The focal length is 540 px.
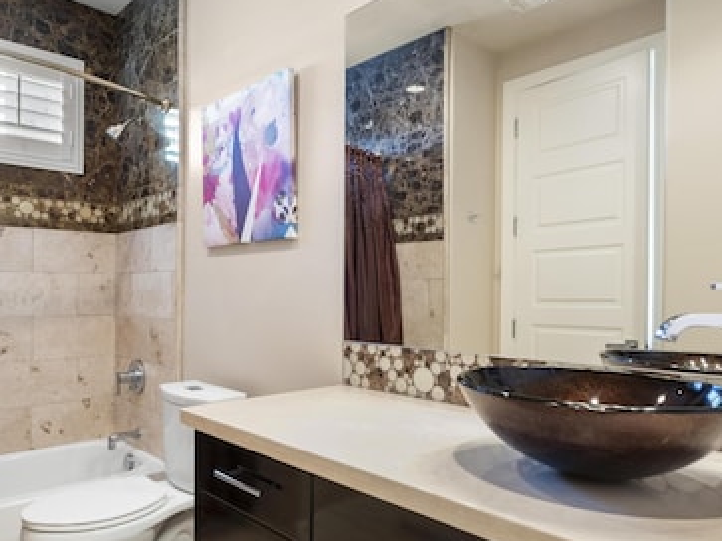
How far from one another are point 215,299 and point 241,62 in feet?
3.10

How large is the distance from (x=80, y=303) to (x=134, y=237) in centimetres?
47

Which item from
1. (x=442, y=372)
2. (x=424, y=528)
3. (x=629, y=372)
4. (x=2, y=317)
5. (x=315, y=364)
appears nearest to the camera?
(x=424, y=528)

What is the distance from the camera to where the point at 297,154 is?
186 centimetres

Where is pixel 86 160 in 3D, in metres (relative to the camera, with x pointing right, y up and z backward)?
(-1.50, 0.60, -2.78)

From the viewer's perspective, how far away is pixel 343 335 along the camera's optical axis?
1.71 meters

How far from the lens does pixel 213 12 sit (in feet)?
7.46

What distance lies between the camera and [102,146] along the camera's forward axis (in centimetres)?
285

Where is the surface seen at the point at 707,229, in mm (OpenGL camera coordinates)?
(649, 73, -1143)

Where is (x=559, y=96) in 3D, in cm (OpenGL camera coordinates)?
(44, 40, -135)

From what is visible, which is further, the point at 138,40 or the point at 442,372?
the point at 138,40

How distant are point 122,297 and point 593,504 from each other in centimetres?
258

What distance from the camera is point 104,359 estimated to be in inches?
109

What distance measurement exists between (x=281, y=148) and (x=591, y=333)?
44.7 inches

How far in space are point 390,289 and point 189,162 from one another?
1.22m

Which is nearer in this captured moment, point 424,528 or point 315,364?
point 424,528

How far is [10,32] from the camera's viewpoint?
253 centimetres

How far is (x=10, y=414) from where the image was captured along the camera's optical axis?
240cm

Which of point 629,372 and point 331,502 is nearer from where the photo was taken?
point 331,502

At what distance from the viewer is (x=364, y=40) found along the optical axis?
1.70 meters

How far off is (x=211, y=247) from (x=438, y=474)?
1.56 metres

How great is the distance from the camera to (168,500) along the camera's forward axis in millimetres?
1792

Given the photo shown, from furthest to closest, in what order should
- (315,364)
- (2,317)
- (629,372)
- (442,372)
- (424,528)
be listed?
(2,317), (315,364), (442,372), (629,372), (424,528)
